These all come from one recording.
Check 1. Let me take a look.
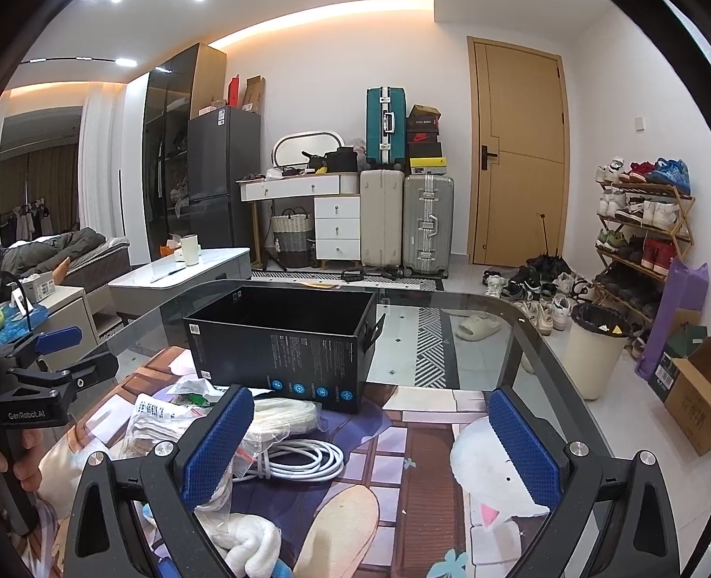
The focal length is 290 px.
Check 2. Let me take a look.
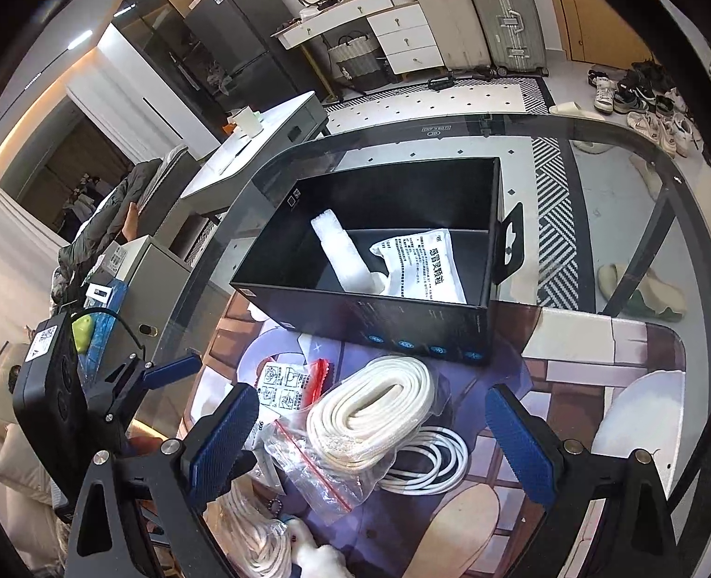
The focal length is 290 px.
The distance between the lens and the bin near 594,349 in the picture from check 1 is 0.65 metres.
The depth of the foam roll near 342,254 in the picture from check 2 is 0.21 metres.
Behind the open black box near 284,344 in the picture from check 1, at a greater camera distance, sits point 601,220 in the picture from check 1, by 1.00 metres.
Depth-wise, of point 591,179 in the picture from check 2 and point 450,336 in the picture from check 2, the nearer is point 450,336 in the picture from check 2.
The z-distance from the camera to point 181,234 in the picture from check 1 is 2.38 metres.
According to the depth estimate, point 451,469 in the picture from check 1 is 0.17 metres from the camera.
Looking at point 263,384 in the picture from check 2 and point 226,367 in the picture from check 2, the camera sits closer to point 263,384 in the picture from check 2.
